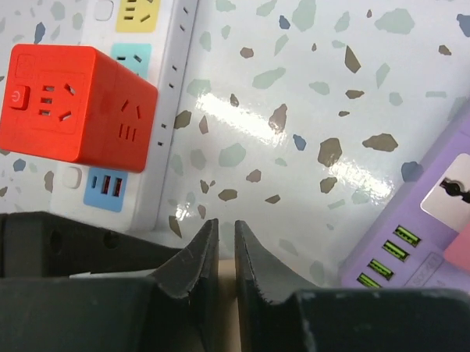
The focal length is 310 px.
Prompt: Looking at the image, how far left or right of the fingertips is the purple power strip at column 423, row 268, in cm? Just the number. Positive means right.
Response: 9.9

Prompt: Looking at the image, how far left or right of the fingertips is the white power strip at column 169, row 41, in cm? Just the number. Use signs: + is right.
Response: -4.0

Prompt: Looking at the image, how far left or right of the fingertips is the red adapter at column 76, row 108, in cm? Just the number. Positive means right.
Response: -7.4

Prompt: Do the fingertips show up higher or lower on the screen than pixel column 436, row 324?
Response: higher

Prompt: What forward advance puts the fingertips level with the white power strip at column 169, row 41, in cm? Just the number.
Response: 12.8

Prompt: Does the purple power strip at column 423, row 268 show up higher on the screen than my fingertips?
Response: no

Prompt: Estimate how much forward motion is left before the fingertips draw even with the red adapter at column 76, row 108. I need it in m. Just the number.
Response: 0.046

